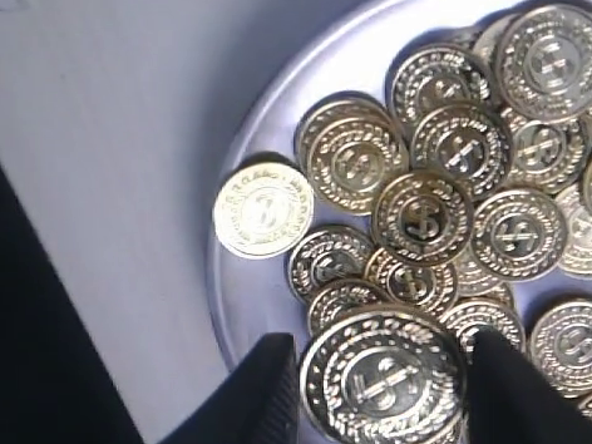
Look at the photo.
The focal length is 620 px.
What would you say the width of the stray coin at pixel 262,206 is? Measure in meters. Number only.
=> 0.032
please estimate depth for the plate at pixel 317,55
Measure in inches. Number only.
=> 7.3
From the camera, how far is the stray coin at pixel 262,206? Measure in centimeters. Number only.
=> 20.3
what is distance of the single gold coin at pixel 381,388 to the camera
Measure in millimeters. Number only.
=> 115
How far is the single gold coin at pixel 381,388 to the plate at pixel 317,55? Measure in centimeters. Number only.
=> 10.8
